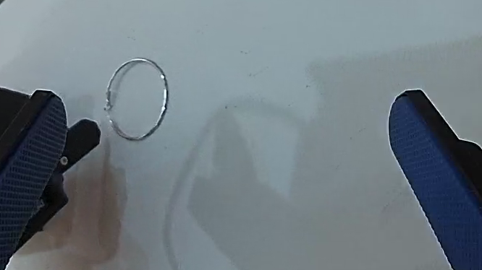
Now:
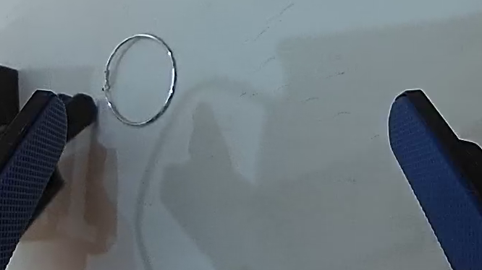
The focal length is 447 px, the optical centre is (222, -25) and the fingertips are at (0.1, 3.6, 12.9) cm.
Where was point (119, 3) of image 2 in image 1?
[119, 30]
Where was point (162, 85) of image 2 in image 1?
[156, 103]
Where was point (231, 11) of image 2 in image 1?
[216, 36]
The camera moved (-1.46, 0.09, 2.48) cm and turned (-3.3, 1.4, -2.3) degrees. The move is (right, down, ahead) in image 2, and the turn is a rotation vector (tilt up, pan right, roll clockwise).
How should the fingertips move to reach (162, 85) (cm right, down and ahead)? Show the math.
In image 1: (156, 103)
Lens distortion: too large to triangulate
Depth ≈ 22.2 cm
Right of the camera ≈ -3.1 cm
Down from the camera ≈ 5.6 cm
From the fingertips = (right, down, depth) − fingertips = (-3.1, 5.6, 22.2) − (0.1, 3.6, 12.9) = (-3.2, 2.0, 9.3) cm
Is that point where the fingertips would close? no
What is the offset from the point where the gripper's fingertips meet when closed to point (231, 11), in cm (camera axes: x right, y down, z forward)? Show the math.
In image 1: (216, 36)
Lens distortion: small
Without the rotation = (216, 36) rotated by (3.3, -1.4, 2.3) degrees = (203, 9)
Disparity in x = 203 − 231 = -28 px
Pixels from centre = 203 − 222 = -19 px
Depth = (focal length × move right − pixels from centre × move ahead) ÷ disparity = (447 × (-1.46) − (-19) × 2.48) ÷ (-28) = (-652.62 − (-47.12)) ÷ (-28) = -605.5 ÷ (-28) = 21.6 cm
Right of the camera = (x − centre x) × depth ÷ focal length = (231 − 222) × 21.6 ÷ 447 = 0.4 cm
Down from the camera = (y − centre y) × depth ÷ focal length = (11 − (-25)) × 21.6 ÷ 447 = 1.7 cm
From the fingertips = (right, down, depth) − fingertips = (0.4, 1.7, 21.6) − (0.1, 3.6, 12.9) = (0.3, -1.9, 8.7) cm
Is that point where the fingertips would close? no
